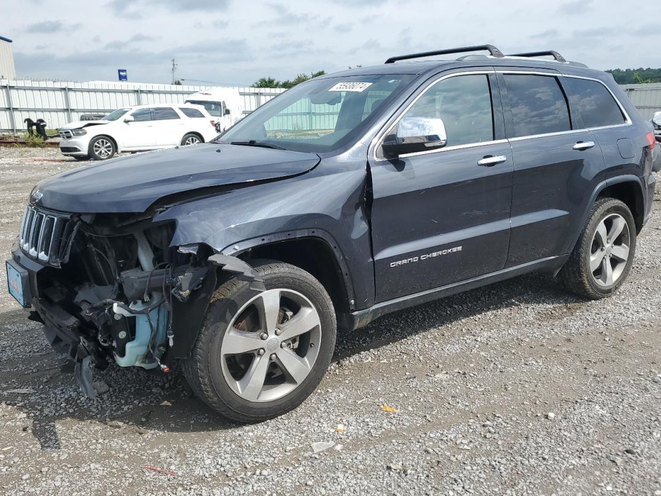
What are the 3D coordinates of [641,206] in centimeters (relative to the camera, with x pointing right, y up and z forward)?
(268, 36, 531)

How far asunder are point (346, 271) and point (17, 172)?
13946mm

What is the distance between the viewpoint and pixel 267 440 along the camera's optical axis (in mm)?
3179

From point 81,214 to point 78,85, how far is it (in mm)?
28253

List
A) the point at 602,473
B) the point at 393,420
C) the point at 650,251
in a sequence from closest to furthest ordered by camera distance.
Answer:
1. the point at 602,473
2. the point at 393,420
3. the point at 650,251

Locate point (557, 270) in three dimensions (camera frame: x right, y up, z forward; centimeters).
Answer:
(180, -18, 489)

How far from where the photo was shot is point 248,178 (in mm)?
3252

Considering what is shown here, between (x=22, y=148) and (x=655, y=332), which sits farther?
(x=22, y=148)

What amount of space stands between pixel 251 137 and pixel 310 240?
1.25 meters

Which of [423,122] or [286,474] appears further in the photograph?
[423,122]

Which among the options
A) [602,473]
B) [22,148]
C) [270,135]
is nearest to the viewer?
[602,473]

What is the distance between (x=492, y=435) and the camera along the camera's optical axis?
3180 millimetres

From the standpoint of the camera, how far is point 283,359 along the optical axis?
330 centimetres

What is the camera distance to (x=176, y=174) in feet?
10.7

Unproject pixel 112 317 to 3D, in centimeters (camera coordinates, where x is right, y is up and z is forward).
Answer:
(-107, -34, 302)

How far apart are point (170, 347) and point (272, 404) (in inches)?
25.3

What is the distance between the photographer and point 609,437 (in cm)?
312

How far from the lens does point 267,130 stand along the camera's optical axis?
4.35m

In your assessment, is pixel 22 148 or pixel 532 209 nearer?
pixel 532 209

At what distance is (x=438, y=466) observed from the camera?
9.57ft

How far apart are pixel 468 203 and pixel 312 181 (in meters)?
1.18

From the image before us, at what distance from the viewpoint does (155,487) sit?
2.80 meters

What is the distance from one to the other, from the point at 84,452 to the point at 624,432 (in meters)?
2.74
